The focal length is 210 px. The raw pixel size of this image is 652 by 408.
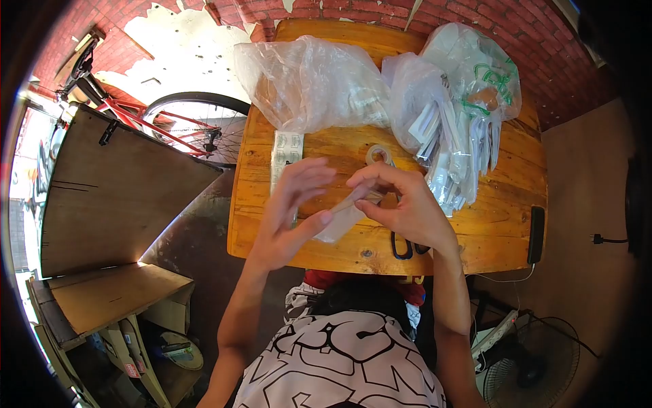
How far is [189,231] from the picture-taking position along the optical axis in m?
1.065

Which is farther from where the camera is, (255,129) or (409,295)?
(409,295)

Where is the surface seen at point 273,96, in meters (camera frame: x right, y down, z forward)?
(-0.092, -0.198, 0.337)

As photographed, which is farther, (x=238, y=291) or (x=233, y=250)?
(x=233, y=250)

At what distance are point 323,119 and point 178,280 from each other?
122.8 cm

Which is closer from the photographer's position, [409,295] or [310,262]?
[310,262]

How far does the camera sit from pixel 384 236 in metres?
0.359

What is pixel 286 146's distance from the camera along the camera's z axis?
36.1 centimetres

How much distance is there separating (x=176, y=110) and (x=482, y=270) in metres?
1.983

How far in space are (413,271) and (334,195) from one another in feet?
0.679

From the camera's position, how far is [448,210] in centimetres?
33.9

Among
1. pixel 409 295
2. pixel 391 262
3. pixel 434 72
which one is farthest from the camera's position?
pixel 409 295

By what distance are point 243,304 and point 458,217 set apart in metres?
0.426

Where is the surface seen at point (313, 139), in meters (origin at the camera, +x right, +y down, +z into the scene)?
(-0.018, -0.120, 0.373)

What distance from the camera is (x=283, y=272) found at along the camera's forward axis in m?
1.166

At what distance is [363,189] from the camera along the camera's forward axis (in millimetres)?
283

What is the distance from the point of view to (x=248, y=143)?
0.373 metres

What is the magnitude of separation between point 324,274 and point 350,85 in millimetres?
405

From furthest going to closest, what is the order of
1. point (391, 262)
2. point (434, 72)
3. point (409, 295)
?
point (409, 295)
point (391, 262)
point (434, 72)

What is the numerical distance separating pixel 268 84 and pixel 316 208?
24.4 cm

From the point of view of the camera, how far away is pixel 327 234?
357 millimetres

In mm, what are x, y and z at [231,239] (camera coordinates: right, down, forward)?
(-173, 66, 362)

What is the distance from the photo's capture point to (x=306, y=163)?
250 millimetres
